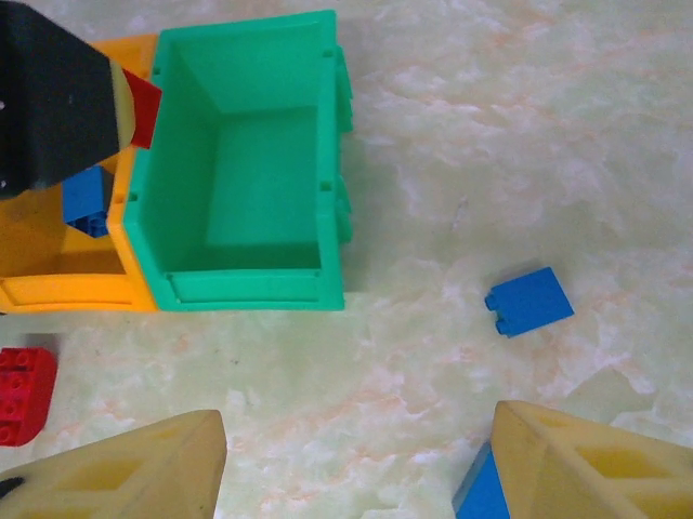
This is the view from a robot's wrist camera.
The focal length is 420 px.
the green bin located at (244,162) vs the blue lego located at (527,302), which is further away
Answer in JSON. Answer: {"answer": "green bin"}
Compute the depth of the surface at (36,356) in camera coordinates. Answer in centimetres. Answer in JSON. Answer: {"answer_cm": 29}
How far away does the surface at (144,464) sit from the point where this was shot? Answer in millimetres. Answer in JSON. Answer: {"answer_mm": 68}
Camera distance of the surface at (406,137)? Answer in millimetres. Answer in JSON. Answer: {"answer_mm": 315}
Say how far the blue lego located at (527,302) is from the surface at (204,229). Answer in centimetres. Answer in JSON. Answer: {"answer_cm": 23}
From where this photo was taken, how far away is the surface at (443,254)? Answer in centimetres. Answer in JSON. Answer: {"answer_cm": 28}
